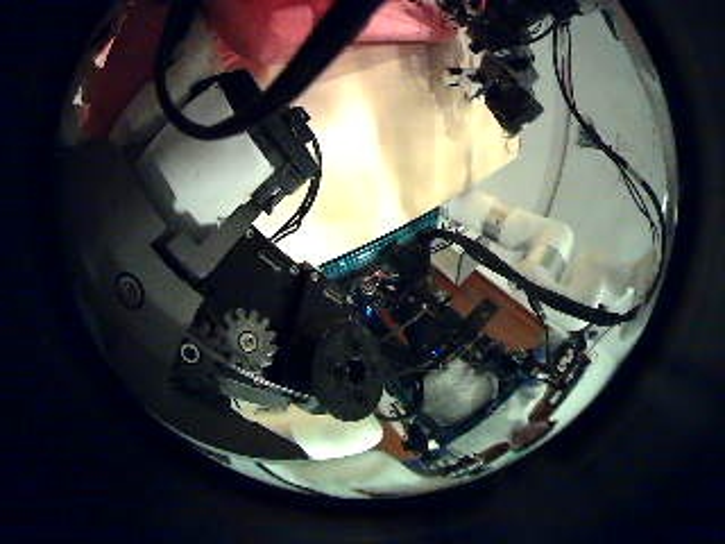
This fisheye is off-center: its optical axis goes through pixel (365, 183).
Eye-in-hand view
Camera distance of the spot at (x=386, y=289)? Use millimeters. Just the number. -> 574
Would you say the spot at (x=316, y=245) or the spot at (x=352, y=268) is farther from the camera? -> spot at (x=352, y=268)
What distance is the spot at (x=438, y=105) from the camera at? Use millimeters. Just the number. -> 265
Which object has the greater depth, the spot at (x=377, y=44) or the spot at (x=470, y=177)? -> spot at (x=470, y=177)
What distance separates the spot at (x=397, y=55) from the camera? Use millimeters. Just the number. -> 205
